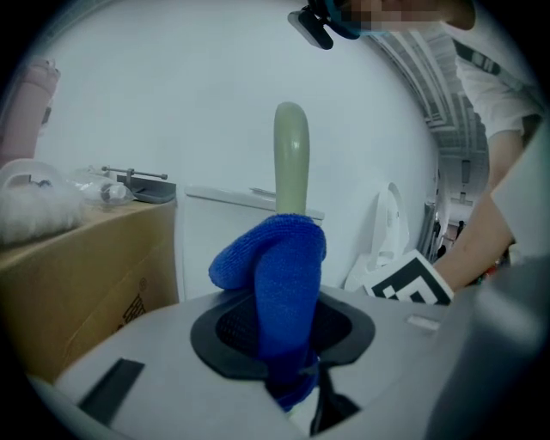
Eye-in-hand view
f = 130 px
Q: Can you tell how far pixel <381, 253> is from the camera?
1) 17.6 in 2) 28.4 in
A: 2
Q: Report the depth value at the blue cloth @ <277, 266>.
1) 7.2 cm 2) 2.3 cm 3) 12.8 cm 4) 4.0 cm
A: 1
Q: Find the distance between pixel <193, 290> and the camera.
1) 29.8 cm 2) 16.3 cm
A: 1
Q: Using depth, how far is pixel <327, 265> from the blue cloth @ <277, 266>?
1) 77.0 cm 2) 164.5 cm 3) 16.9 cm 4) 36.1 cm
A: 1
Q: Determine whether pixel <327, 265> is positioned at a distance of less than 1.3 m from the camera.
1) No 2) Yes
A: 2
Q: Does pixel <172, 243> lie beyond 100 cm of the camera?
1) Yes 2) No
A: 2
